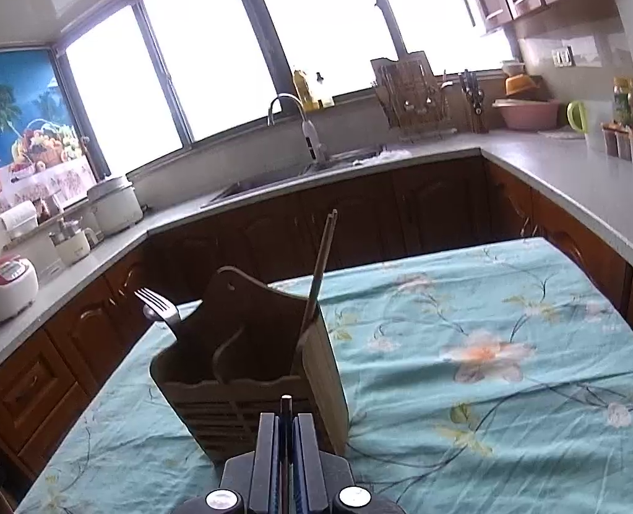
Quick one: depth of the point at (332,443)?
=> Roughly 0.295 metres.
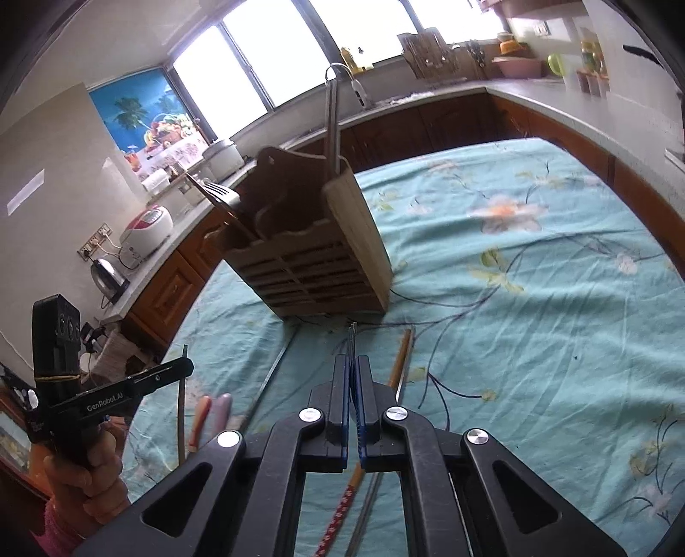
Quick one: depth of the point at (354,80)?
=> Roughly 1.230 metres.
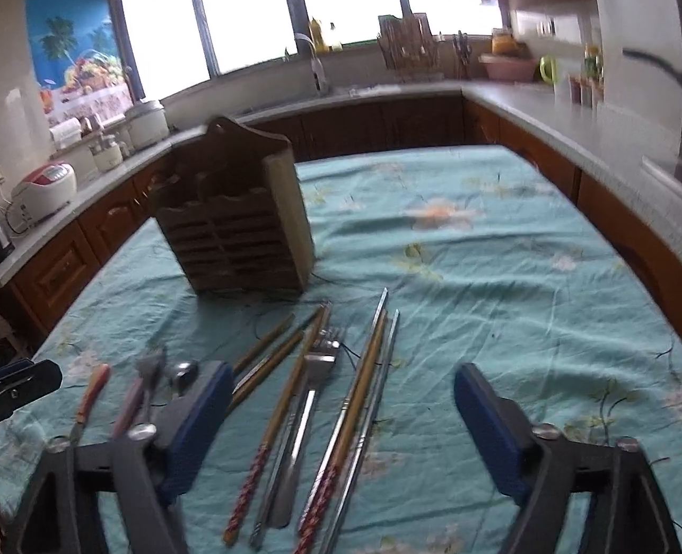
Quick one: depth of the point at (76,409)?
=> Roughly 0.238 metres.
